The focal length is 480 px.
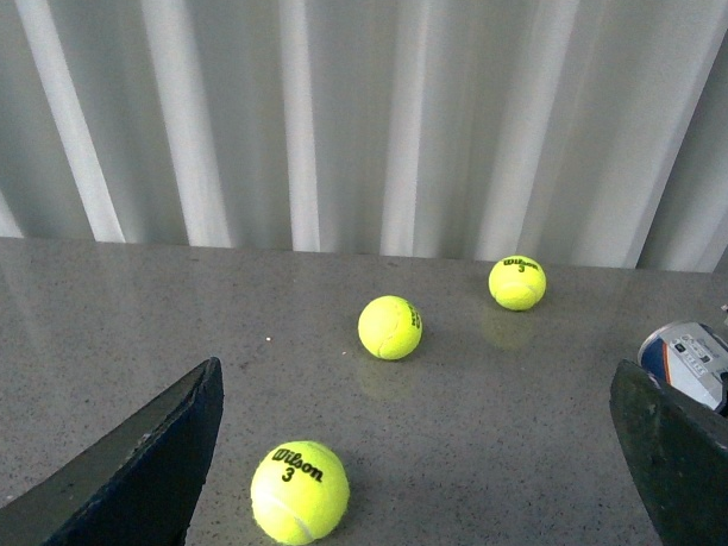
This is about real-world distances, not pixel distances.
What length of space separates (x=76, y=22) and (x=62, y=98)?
9.2cm

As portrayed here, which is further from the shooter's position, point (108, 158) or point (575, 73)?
point (108, 158)

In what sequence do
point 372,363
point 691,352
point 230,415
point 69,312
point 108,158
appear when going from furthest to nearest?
point 108,158 > point 69,312 > point 372,363 > point 230,415 > point 691,352

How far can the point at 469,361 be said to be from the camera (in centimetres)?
51.6

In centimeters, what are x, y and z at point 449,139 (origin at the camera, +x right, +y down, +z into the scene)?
(11.2, -17.5, 62.5)

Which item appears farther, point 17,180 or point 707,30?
point 17,180

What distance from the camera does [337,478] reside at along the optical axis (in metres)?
0.329

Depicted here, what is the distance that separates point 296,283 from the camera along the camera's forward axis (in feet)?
2.072

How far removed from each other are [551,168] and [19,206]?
0.765 m

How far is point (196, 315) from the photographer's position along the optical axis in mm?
561

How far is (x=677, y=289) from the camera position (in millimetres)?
675

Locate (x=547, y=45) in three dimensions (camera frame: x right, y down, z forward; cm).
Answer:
(21.6, -26.6, 55.4)

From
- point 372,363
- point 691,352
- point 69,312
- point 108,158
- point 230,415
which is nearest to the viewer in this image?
point 691,352

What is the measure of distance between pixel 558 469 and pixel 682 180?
47.4 centimetres

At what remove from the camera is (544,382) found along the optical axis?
19.35 inches

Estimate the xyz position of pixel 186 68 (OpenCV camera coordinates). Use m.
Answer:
(-0.211, -0.243, 0.566)

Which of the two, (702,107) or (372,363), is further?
(702,107)

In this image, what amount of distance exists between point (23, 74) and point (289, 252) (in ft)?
1.326

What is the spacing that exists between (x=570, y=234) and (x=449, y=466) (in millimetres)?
448

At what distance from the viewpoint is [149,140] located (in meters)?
0.652

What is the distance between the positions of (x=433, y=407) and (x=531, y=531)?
0.135m

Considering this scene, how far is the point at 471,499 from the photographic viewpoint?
0.371 m

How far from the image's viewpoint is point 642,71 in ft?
1.876
